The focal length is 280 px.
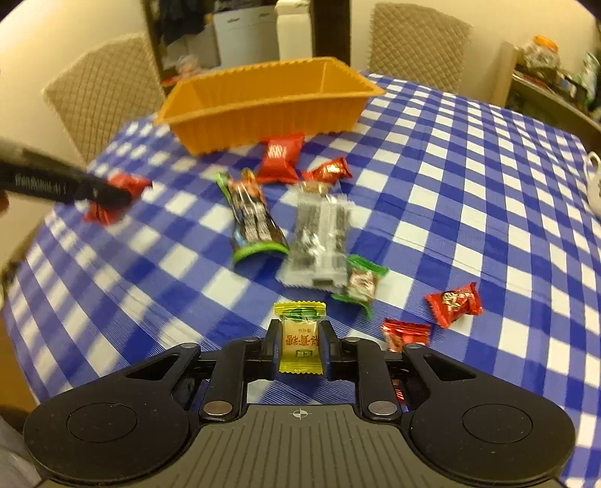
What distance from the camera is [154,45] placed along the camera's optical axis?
154.0cm

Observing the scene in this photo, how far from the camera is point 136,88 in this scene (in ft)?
2.452

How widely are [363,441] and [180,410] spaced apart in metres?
0.040

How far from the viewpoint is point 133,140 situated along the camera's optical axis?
375 mm

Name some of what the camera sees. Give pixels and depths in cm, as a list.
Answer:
- tray (263, 120): 29.4 cm
- red packet (124, 184): 19.6 cm
- yellow candy (299, 338): 13.7 cm

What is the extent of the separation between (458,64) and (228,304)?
1.232 metres

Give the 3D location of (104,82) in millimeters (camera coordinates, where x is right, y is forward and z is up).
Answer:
(-669, 642, 607)

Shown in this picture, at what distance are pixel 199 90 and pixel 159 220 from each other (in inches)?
11.08

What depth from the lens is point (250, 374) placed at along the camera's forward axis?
8.7 cm

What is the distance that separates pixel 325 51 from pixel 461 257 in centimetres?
332.9

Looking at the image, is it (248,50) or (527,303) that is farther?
(248,50)

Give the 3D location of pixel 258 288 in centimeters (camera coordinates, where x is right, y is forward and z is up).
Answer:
(-2.9, 20.1, -2.1)

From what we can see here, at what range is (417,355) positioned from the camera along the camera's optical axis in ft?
0.264

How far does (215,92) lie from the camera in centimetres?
39.7

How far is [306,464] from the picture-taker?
0.134 ft

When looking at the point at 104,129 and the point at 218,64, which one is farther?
the point at 218,64

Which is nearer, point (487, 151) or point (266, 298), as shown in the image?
point (266, 298)

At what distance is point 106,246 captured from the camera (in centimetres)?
23.7
